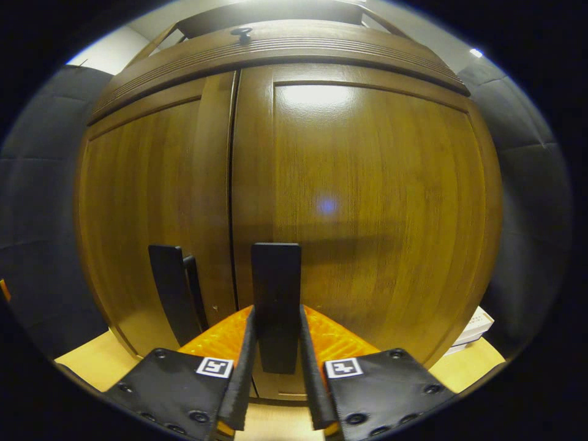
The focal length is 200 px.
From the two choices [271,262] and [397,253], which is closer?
[271,262]

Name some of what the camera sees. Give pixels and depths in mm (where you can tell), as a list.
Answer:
- white box (474, 324)
- wooden shoe cabinet (364, 184): 133 mm

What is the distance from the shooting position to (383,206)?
0.133m

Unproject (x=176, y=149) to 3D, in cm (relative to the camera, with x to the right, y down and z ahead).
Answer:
(-9.6, -6.9, 13.3)

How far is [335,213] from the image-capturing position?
0.136m

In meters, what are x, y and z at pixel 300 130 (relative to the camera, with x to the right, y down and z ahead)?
(0.006, -0.075, 0.130)

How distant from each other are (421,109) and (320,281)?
7.51 inches

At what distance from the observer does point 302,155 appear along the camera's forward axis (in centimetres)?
13.2

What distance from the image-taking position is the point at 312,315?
0.115 m

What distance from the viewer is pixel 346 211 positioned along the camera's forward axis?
135 mm

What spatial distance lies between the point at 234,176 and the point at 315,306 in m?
0.129

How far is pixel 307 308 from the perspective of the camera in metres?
0.126

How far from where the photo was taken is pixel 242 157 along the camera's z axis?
0.435ft

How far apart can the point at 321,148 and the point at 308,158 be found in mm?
13

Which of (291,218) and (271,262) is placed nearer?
(271,262)

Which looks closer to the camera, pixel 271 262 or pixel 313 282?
pixel 271 262

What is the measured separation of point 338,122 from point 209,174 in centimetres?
10.6

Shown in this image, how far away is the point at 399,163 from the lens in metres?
0.129
